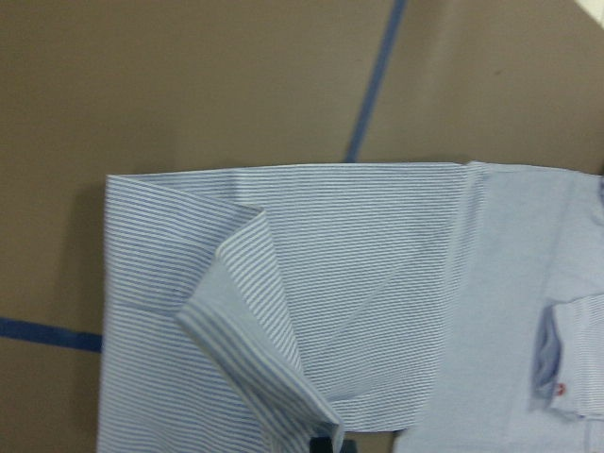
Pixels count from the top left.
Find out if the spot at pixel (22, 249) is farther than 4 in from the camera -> Yes.
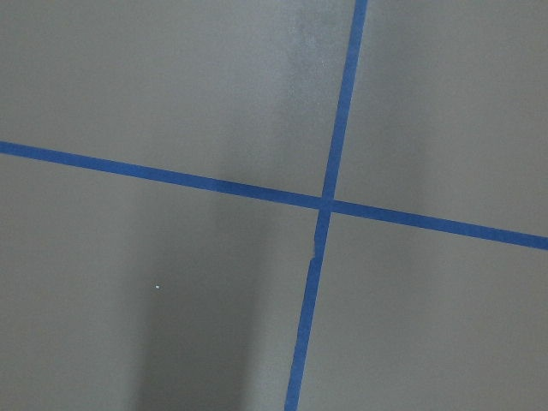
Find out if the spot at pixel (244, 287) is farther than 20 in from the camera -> No.
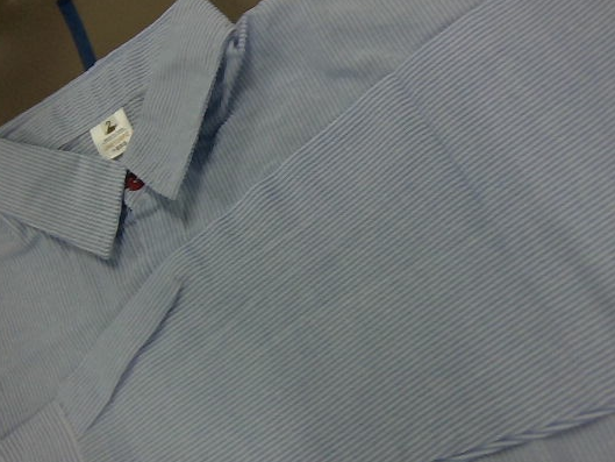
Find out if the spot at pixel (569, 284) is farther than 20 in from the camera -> No.
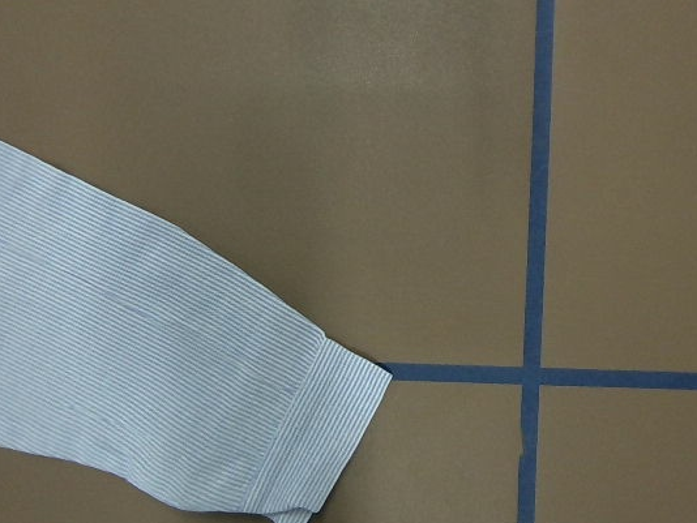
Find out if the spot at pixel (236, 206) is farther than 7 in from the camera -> Yes.
